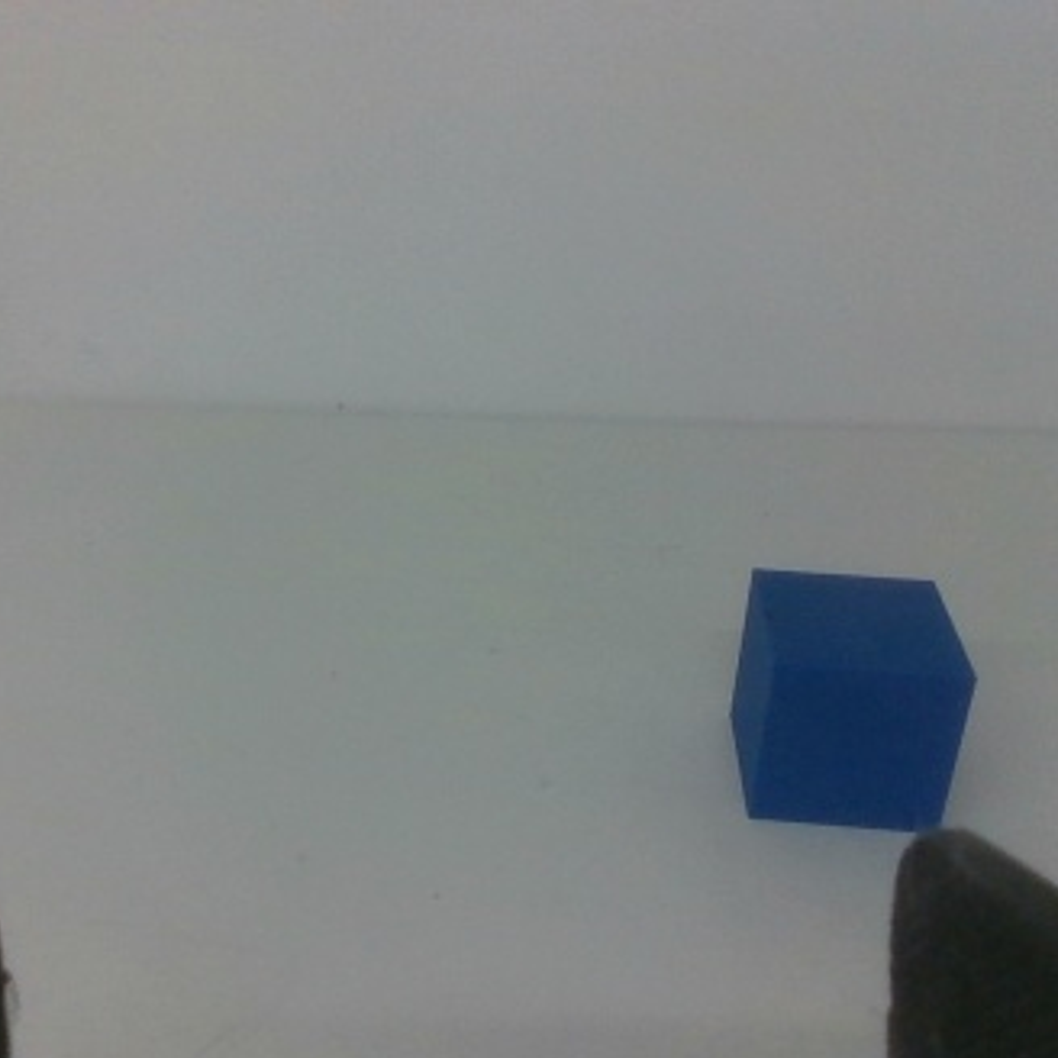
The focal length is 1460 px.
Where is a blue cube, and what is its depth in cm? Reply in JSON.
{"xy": [853, 675], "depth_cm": 36.3}
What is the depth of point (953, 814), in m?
0.399
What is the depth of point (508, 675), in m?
0.455
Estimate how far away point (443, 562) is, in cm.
51.8
